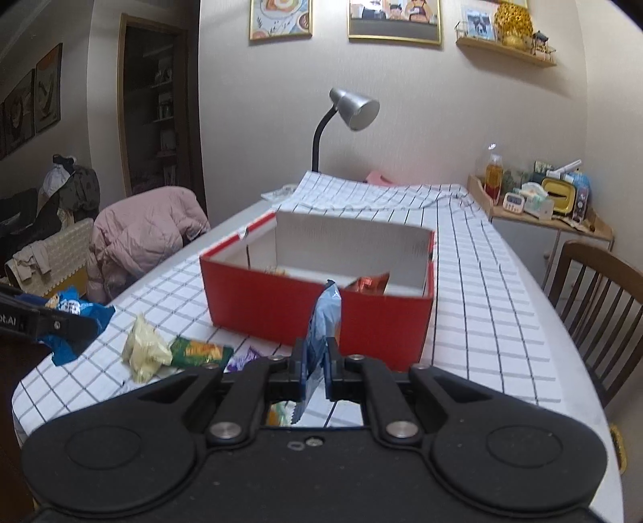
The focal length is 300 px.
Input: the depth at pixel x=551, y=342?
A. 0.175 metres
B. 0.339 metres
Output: B. 0.339 metres
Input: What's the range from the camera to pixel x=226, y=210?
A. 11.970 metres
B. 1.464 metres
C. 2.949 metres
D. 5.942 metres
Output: B. 1.464 metres
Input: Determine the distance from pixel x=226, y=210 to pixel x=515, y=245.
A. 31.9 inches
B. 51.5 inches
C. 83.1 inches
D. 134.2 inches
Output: B. 51.5 inches
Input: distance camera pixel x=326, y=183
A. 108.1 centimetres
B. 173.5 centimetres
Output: A. 108.1 centimetres
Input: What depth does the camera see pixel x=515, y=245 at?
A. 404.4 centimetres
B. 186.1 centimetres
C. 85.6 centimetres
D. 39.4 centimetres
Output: C. 85.6 centimetres
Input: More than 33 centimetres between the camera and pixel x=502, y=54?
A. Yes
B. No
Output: A. Yes
